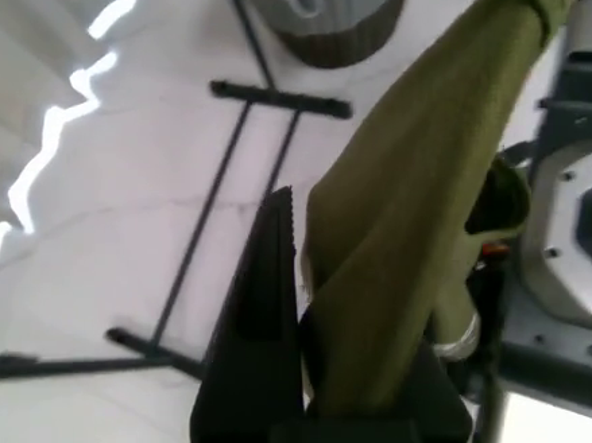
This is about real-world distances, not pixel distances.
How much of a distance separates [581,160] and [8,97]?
4.219 feet

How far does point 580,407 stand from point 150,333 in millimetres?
959

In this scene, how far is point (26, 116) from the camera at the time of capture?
3.874 feet

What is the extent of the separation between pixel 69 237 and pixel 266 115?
645mm

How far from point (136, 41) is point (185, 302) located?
843 millimetres

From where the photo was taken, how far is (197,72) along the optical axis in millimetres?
1255

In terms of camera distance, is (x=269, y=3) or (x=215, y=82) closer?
(x=269, y=3)

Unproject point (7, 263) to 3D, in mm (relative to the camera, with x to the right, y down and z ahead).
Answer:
(-828, 120, 1187)

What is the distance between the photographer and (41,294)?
45.11 inches

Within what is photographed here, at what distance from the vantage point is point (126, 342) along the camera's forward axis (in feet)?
3.415

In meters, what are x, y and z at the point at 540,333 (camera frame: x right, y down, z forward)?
(0.174, 0.080, 0.325)

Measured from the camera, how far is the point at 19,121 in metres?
1.164

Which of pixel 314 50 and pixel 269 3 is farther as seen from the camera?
pixel 314 50

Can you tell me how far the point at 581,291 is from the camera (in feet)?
1.028

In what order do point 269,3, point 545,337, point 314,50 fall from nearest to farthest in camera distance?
point 545,337 → point 269,3 → point 314,50

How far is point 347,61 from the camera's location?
1.132 meters

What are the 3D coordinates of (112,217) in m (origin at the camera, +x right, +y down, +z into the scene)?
(-0.507, -0.011, 1.172)

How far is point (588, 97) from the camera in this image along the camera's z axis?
1.185 feet

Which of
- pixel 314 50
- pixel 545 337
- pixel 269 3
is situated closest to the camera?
pixel 545 337

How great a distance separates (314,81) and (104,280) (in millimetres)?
771

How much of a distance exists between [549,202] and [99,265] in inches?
42.66

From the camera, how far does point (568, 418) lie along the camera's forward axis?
284 millimetres
